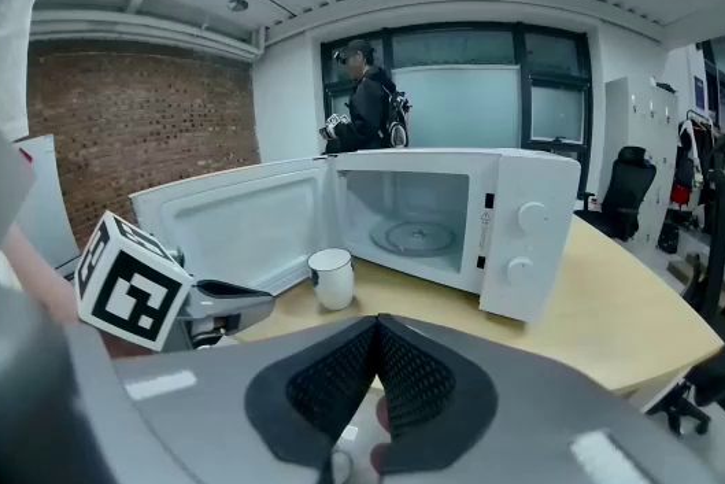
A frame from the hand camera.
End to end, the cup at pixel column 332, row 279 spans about 10.8 cm.
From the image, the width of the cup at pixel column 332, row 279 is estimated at 6.6 cm.
